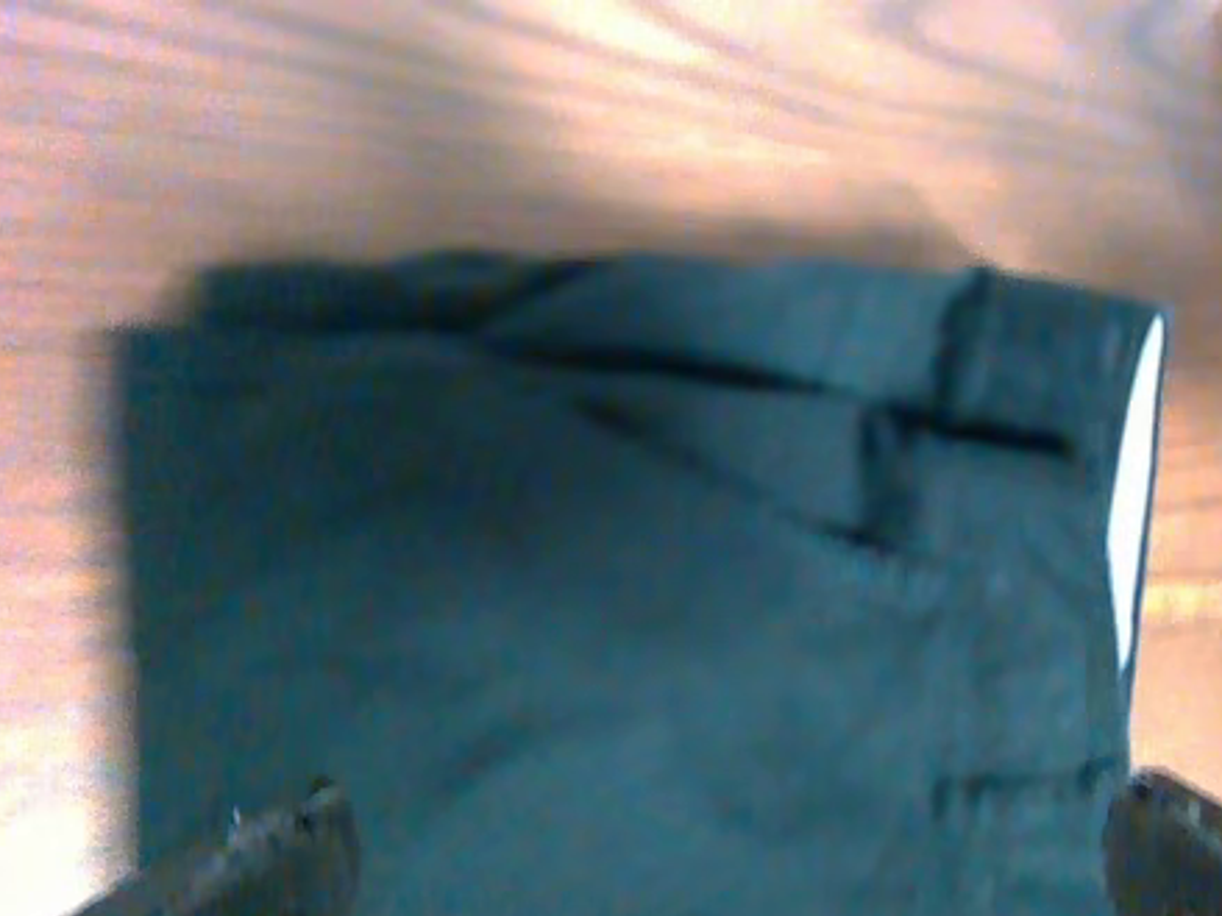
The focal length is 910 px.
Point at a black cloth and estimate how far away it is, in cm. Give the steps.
Pixel: (622, 533)
Opposite edges: (133, 621), (1113, 640)
Size in the image = sqrt((1113 - 133)^2 + (640 - 621)^2) = 980 px
Actual size ≈ 25.4 cm
Distance from the camera = focal length * actual size / size in the image = 910 * 25.4 / 980 = 23.6 cm
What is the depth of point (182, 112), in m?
0.235
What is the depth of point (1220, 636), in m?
0.360
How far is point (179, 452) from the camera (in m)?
0.215
